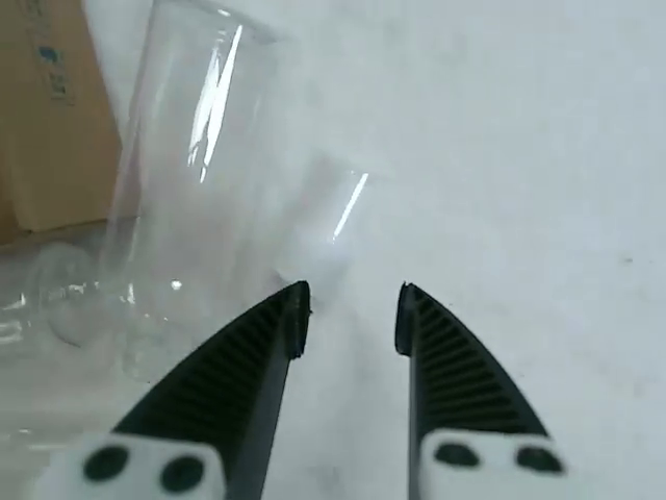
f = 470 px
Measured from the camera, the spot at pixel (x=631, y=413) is 0.172m away.
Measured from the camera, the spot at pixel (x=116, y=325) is 0.185m away.
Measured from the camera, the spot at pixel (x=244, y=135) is 0.173m away.
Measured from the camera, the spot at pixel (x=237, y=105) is 0.171m away.
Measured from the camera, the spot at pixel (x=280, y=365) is 0.118m away.
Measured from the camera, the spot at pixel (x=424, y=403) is 0.091m away.
